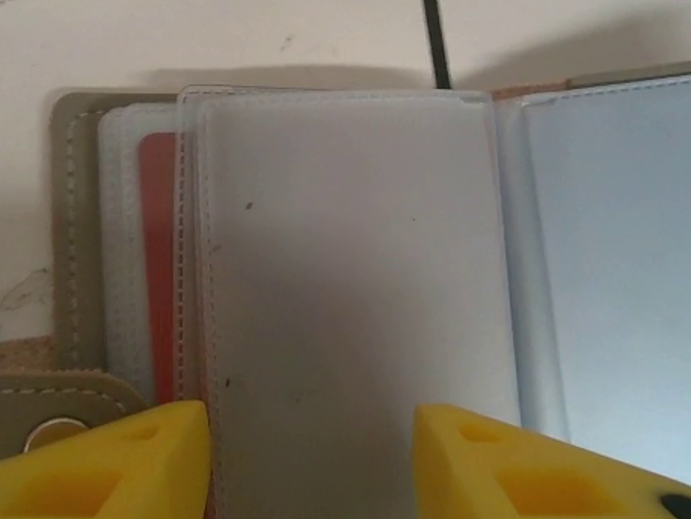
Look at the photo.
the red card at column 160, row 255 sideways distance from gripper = 2.4 centimeters left
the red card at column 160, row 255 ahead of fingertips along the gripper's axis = 1.4 centimeters
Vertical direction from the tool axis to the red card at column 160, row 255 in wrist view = Up
